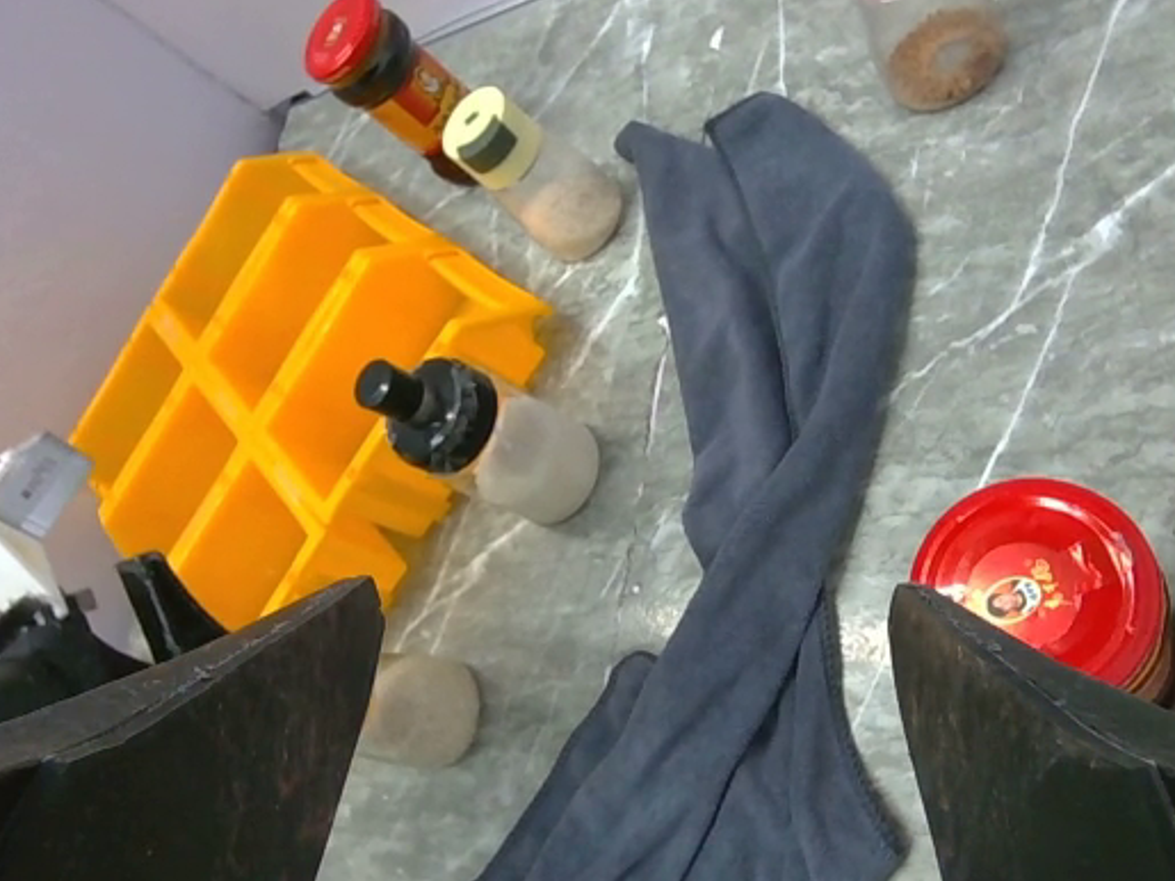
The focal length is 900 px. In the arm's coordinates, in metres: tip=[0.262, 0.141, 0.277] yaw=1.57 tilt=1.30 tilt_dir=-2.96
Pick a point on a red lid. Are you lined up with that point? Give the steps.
Red lid: pixel (1036, 555)
Spot straight below the gripper: (1025, 743)
Offset right in the image ≈ 0.040 m
Offset up in the image ≈ 0.036 m
Image right, in the arm's axes = (cos(yaw), sin(yaw)) = (cos(1.57), sin(1.57)) = (0.001, 1.000)
Image up, in the arm's axes = (-sin(yaw), cos(yaw)) = (-1.000, 0.001)
Move = offset right * image right + offset up * image up = 0.040 * (0.001, 1.000) + 0.036 * (-1.000, 0.001) = (-0.036, 0.040) m
Target = tip + move = (0.262, 0.141) + (-0.036, 0.040) = (0.226, 0.181) m
Distance to move = sqrt((-0.036)^2 + 0.040^2) = 0.054 m
Lined up (within 0.02 m)? 0.054 >= 0.02, so no
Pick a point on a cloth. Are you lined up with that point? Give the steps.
Cloth: pixel (706, 834)
Spot straight below the gripper: (1025, 743)
Offset right in the image ≈ -0.141 m
Offset up in the image ≈ -0.034 m
Image right, in the arm's axes = (cos(yaw), sin(yaw)) = (cos(1.57), sin(1.57)) = (0.001, 1.000)
Image up, in the arm's axes = (-sin(yaw), cos(yaw)) = (-1.000, 0.001)
Move = offset right * image right + offset up * image up = -0.141 * (0.001, 1.000) + (-0.034) * (-1.000, 0.001) = (0.034, -0.141) m
Target = tip + move = (0.262, 0.141) + (0.034, -0.141) = (0.296, 0.000) m
Distance to move = sqrt(0.034^2 + (-0.141)^2) = 0.145 m
Lined up (within 0.02 m)? 0.145 >= 0.02, so no
